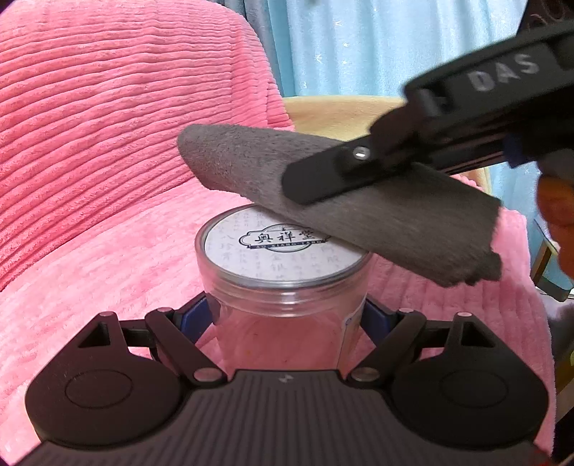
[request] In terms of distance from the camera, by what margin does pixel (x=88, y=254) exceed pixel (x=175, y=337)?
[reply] 190 millimeters
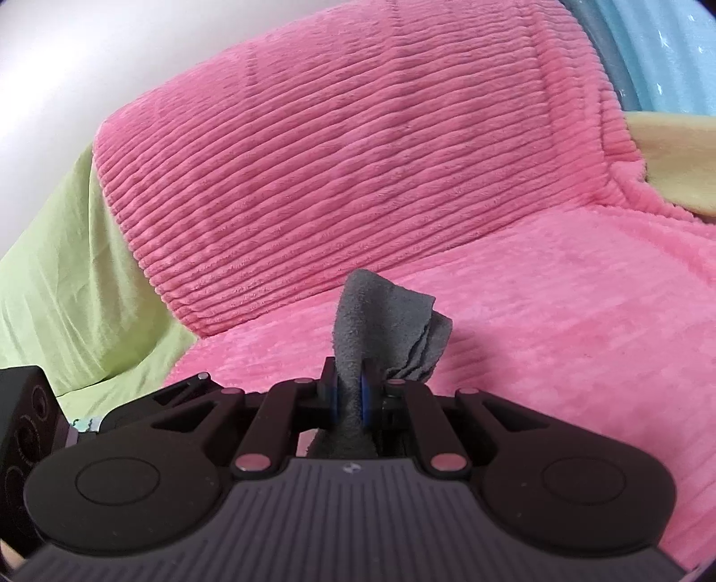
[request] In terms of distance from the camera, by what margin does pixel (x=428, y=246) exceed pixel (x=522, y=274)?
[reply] 111 millimeters
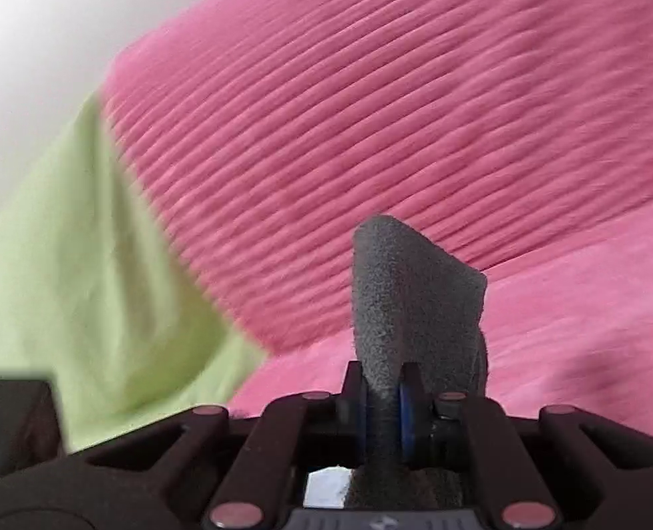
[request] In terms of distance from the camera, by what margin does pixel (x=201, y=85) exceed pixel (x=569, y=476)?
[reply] 447 millimeters
